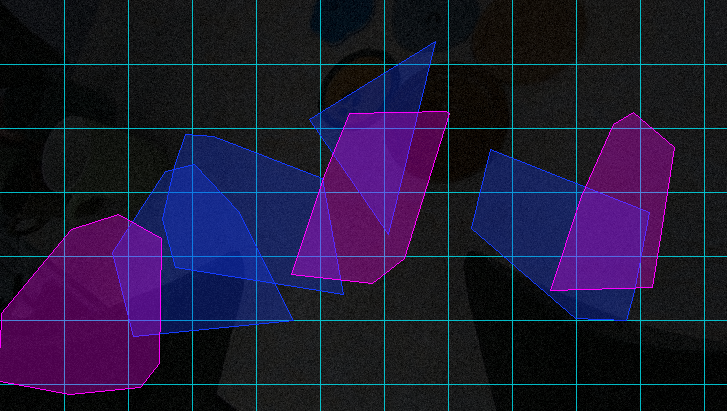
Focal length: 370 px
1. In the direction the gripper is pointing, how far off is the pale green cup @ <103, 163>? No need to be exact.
About 8 inches
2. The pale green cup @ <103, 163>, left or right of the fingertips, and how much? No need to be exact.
Left by 10 inches
